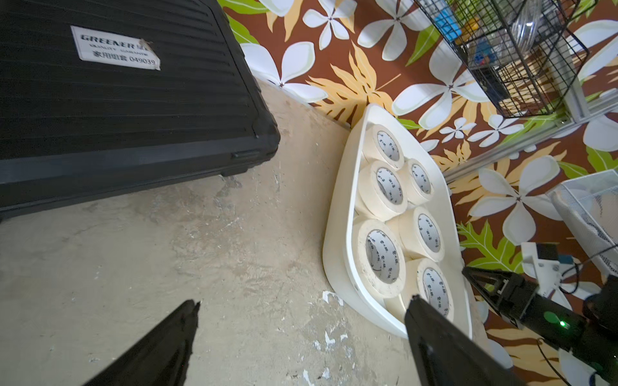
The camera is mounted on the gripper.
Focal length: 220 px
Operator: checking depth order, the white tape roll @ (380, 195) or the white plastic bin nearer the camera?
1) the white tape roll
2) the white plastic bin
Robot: 2)
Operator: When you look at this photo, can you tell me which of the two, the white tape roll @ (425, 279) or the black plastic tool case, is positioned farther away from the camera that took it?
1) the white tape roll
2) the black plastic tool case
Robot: 1)
